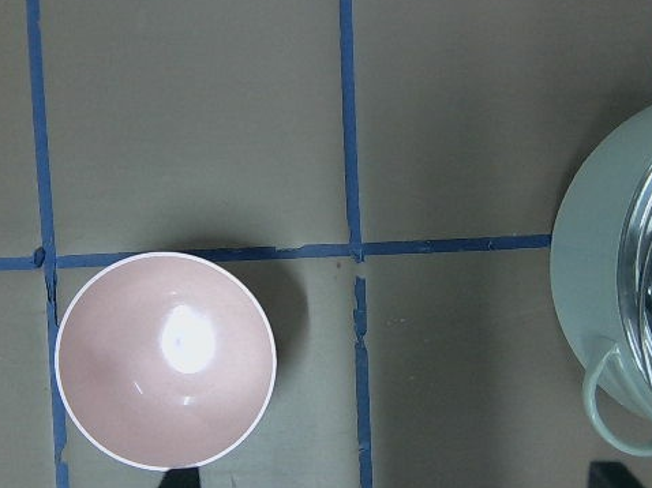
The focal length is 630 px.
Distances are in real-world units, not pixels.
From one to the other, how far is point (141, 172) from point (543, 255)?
31.7cm

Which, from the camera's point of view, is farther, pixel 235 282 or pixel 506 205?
pixel 506 205

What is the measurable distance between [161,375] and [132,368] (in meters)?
0.022

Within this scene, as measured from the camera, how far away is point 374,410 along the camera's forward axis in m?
0.491

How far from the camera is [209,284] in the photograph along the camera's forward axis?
0.465 meters

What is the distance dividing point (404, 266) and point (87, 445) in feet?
0.935

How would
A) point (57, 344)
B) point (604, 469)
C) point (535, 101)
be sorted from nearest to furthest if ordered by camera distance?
point (604, 469)
point (57, 344)
point (535, 101)

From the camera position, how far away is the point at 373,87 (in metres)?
0.483

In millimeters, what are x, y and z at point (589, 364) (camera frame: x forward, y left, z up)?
(404, -171, -78)

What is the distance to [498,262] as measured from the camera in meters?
0.484

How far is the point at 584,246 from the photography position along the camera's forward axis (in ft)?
1.341

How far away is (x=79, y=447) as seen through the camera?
1.636 ft

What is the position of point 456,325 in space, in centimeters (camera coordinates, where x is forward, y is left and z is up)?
(48.7, -10.1, -6.3)

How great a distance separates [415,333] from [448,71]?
203 mm

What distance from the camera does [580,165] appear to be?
480 millimetres

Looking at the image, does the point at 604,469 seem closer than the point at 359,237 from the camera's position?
Yes

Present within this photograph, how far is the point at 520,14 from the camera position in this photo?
478 millimetres

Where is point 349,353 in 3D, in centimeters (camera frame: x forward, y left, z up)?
(49.0, -1.9, -8.6)

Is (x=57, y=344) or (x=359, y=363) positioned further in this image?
(x=359, y=363)

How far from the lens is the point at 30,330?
497 mm

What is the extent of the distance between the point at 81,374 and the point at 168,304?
0.078 metres

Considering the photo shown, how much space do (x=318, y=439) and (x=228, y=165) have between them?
22.5 centimetres

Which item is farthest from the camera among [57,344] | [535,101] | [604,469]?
[535,101]
